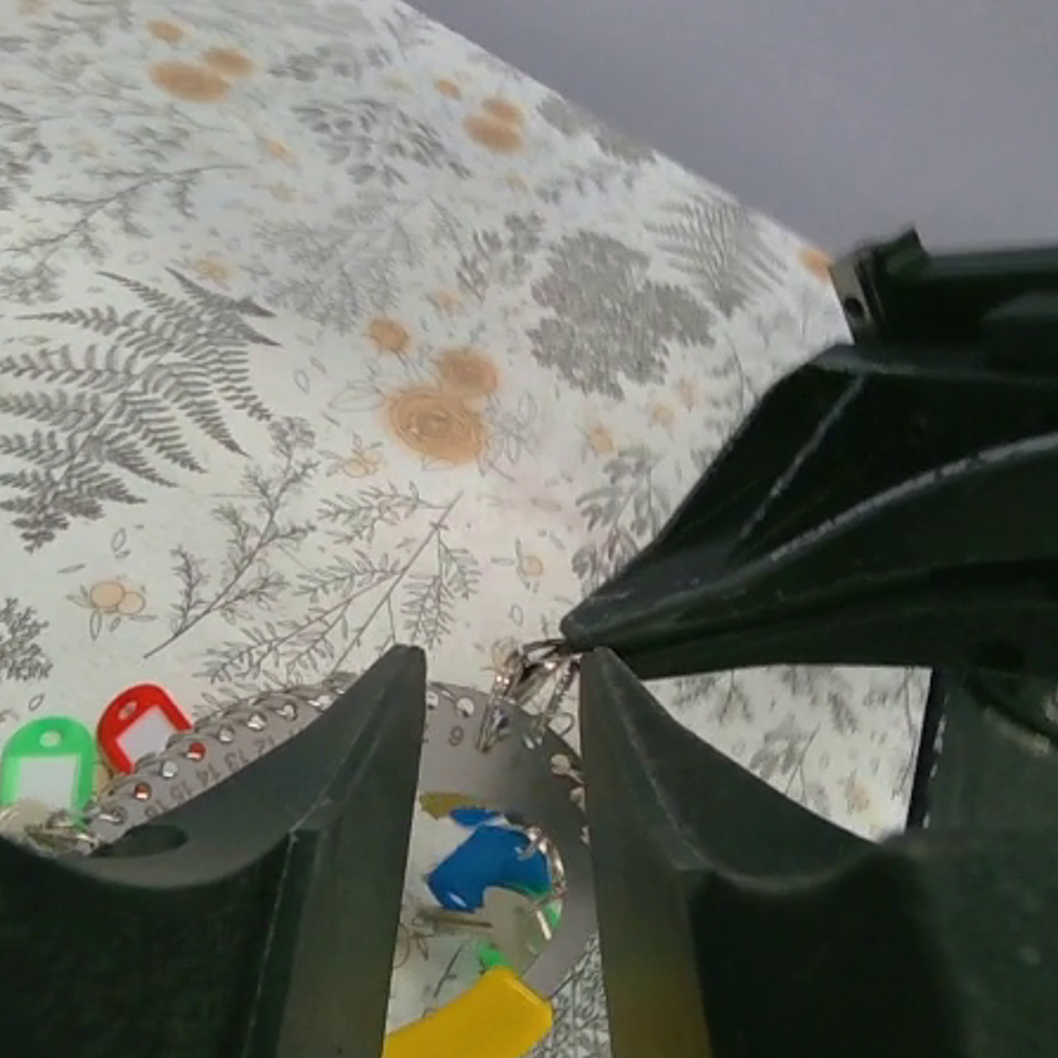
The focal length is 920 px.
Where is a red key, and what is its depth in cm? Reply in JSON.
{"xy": [143, 718], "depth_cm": 25.2}
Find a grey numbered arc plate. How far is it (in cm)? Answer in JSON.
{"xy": [521, 777], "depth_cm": 19.5}
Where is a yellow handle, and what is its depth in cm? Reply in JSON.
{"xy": [436, 1056], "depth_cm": 18.3}
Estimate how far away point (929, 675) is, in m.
0.392
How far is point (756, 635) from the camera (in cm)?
17.1
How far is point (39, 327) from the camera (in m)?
0.339
